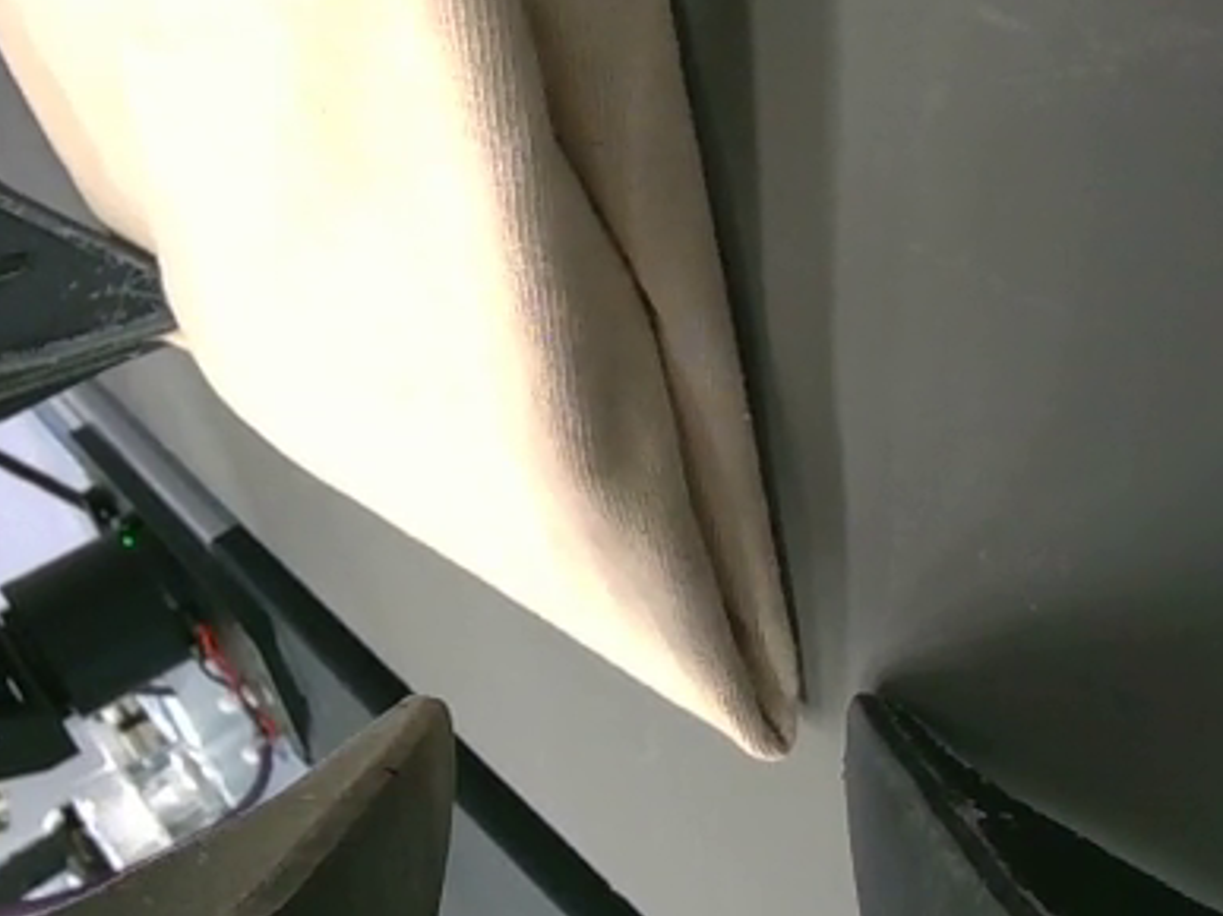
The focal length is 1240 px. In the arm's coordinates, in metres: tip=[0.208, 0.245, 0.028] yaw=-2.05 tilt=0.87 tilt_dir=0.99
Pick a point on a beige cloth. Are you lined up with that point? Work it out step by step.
Beige cloth: at (339, 45)
Where the gripper would land, going straight down: (684, 697)
Gap right in the image ≈ -0.050 m
Gap up in the image ≈ 0.065 m
Image right, in the arm's axes = (cos(yaw), sin(yaw)) = (cos(-2.05), sin(-2.05)) = (-0.461, -0.887)
Image up, in the arm's axes = (-sin(yaw), cos(yaw)) = (0.887, -0.461)
Move = gap right × image right + gap up × image up = -0.050 × (-0.461, -0.887) + 0.065 × (0.887, -0.461) = (0.081, 0.014) m
New position = tip + move = (0.208, 0.245) + (0.081, 0.014) = (0.289, 0.259) m
Distance to move = √(0.081² + 0.014²) = 0.082 m
Lined up (within 0.02 m)? 0.082 ≥ 0.02, so no
